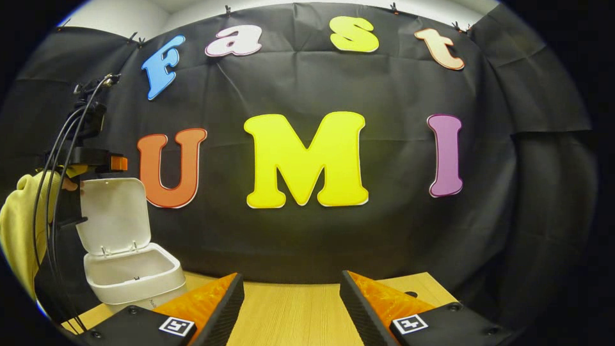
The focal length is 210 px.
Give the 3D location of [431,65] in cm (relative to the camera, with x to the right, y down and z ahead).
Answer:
(51.0, -50.1, 61.0)

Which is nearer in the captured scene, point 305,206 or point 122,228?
point 122,228

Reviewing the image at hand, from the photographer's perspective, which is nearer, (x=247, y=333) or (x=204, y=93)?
(x=247, y=333)

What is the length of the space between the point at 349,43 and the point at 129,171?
1.091 meters

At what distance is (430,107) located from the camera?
0.609m

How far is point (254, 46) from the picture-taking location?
0.661 metres

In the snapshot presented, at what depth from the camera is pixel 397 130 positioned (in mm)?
616

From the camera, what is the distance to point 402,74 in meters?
0.623

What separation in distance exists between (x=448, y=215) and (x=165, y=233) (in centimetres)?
107.4

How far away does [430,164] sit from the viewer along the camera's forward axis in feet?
1.990

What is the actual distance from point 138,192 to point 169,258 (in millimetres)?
191

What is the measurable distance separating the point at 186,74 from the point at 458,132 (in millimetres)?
1096

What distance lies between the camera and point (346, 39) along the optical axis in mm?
651

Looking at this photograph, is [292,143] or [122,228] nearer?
[122,228]

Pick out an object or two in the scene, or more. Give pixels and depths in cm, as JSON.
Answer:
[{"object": "bin", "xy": [134, 275], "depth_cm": 30.9}]

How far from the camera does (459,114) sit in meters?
0.597

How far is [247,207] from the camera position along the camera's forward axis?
2.043 ft

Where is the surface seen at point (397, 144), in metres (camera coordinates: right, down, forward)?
(0.293, -0.106, 0.615)
